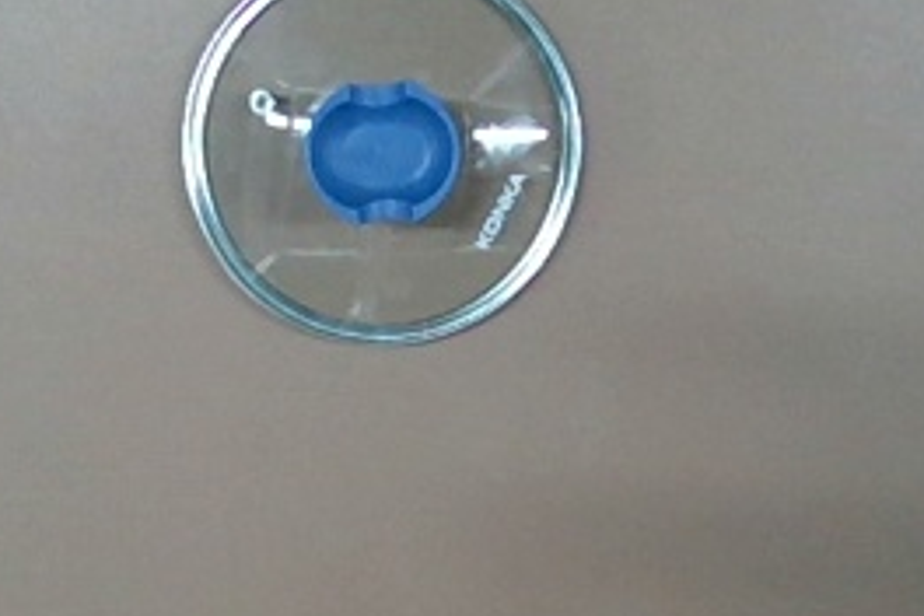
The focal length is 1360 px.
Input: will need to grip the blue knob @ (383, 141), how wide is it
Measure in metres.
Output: 0.063 metres.
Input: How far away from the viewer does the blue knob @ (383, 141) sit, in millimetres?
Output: 549 millimetres.
